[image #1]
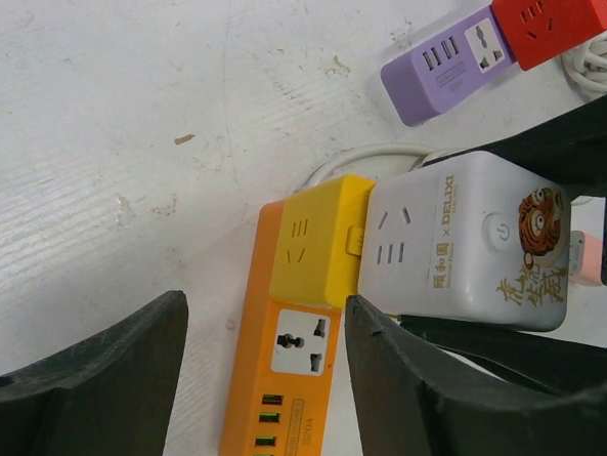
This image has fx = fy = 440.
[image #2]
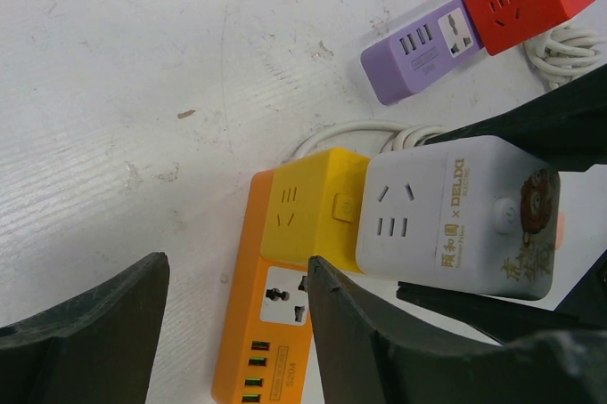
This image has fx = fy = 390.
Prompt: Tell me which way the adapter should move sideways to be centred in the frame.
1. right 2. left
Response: 2

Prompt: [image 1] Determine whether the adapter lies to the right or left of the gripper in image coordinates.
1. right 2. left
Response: 1

